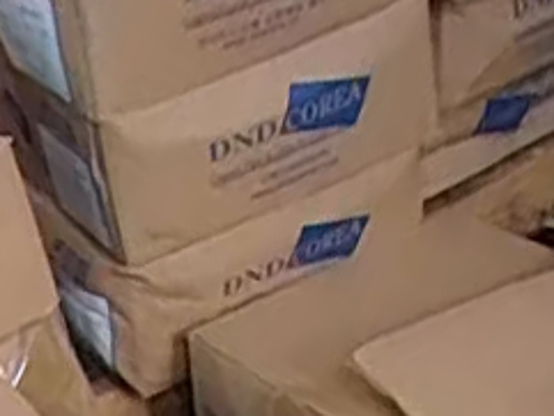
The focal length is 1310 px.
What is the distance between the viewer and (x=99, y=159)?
102.5cm

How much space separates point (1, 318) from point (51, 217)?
8.25 inches

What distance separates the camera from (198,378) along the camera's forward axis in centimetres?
109.2

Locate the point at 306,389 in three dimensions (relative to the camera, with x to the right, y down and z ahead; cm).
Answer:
(2.1, 13.2, 95.6)

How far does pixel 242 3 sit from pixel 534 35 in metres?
0.28

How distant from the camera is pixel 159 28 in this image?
3.274ft

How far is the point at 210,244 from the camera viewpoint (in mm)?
1071

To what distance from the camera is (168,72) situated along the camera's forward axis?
1.01 metres

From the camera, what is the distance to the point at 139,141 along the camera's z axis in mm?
1007

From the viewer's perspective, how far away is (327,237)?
3.787 ft

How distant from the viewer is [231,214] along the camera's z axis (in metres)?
1.08

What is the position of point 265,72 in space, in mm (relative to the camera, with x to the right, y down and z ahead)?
(-9, -108, 1051)

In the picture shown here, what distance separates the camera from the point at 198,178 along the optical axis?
1044 mm

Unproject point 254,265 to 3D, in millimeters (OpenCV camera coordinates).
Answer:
(-19, 48, 1102)

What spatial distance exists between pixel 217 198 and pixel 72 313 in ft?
0.54
